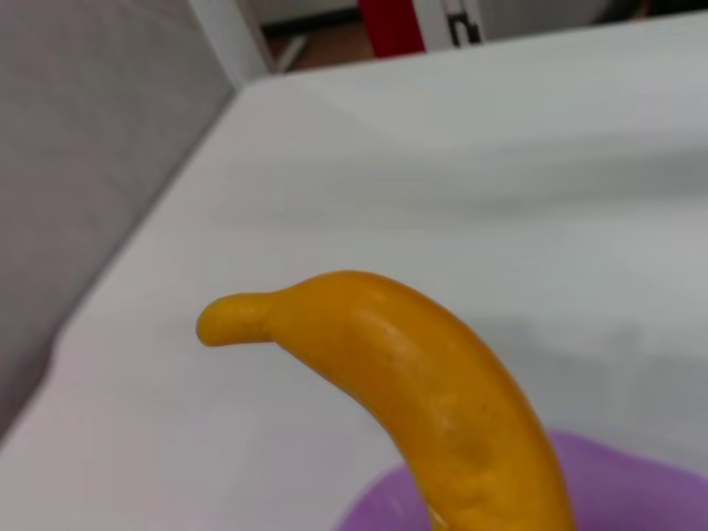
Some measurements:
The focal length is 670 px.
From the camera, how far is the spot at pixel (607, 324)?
38.0cm
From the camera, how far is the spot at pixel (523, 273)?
42.9cm
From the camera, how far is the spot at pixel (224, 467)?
40.8cm
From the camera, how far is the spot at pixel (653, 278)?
39.3cm
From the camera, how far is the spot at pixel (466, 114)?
57.6cm
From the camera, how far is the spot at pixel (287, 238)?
54.6cm
